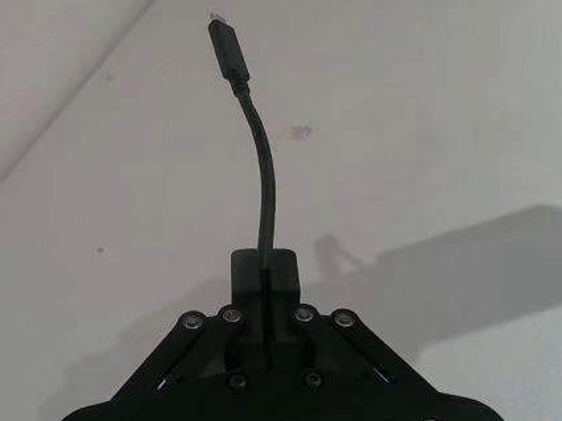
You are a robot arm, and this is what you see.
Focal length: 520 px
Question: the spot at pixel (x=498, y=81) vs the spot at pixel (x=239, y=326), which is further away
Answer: The spot at pixel (x=498, y=81).

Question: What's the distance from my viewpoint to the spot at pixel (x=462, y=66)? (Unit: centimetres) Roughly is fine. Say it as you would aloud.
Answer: Forty-eight centimetres.

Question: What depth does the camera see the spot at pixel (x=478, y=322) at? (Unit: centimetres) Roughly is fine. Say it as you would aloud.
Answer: Thirty-one centimetres.

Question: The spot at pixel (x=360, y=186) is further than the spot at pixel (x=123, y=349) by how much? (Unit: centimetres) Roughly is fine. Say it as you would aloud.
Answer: Six centimetres.

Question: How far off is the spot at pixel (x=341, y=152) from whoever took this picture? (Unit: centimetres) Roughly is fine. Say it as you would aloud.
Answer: Forty-three centimetres.

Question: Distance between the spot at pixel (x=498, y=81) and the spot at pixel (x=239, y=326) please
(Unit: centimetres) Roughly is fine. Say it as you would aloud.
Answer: Thirty-eight centimetres.

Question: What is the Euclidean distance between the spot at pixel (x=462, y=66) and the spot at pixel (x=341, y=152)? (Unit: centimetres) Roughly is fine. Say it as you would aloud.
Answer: Fourteen centimetres.

